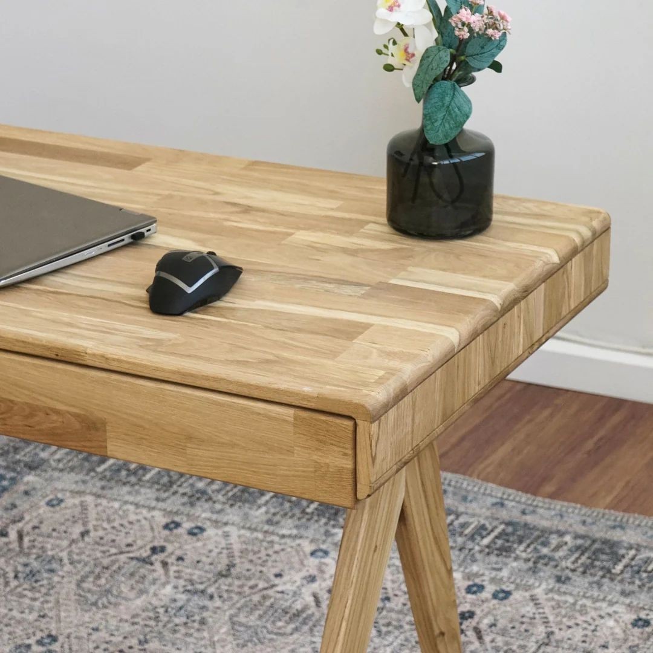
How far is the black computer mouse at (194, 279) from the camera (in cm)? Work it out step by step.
Opposite edges: (151, 282), (236, 282)
Real span: about 10.7 cm
Span in the image = 236 - 151 = 85 px
Focal length: about 2300 px
Distance = focal length * real span / span in the image = 2300 * 10.7 / 85 = 289.5 cm
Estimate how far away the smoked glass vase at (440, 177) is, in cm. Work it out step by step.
Opposite edges: (420, 128), (420, 238)
Real span: about 14.6 cm
Span in the image = 238 - 128 = 110 px
Distance = focal length * real span / span in the image = 2300 * 14.6 / 110 = 305.3 cm
